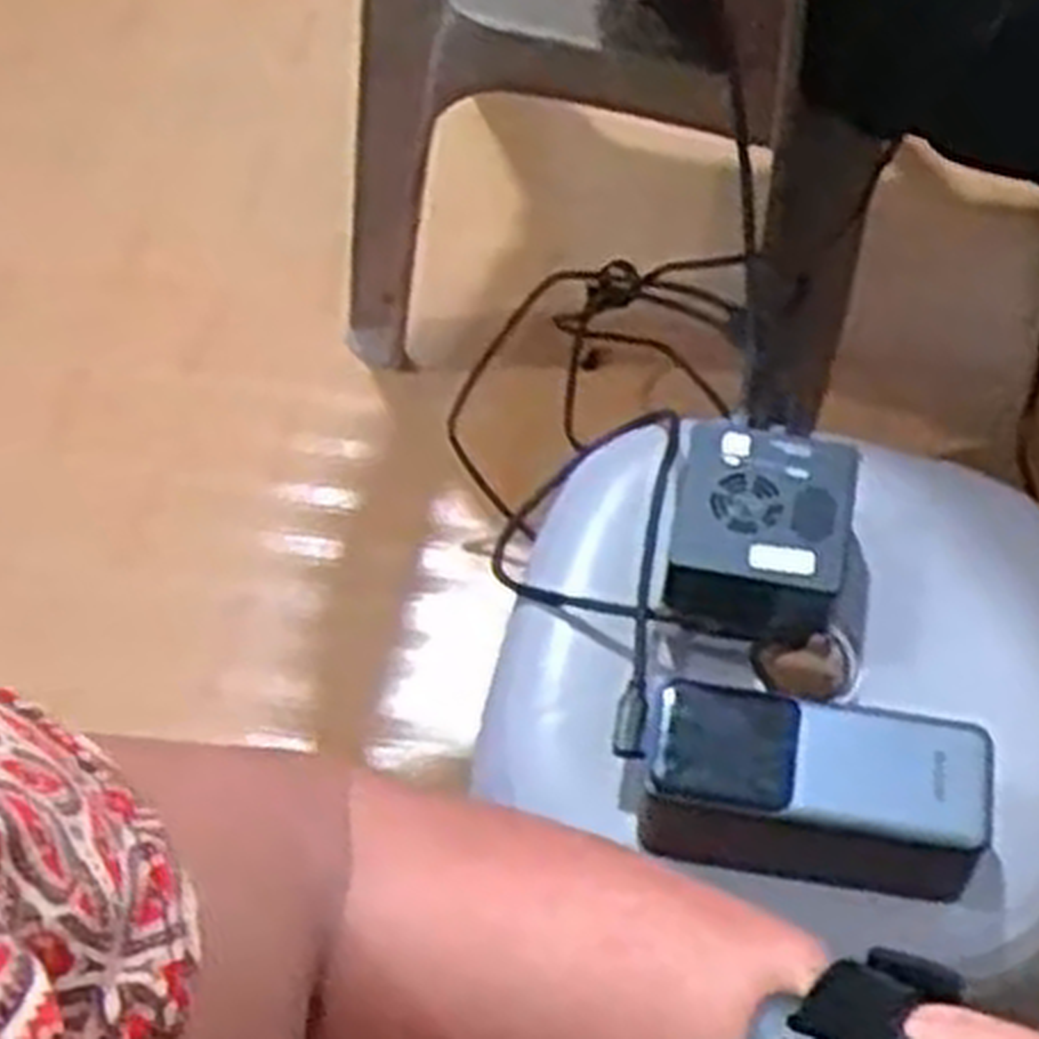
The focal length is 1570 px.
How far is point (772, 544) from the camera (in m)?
0.66
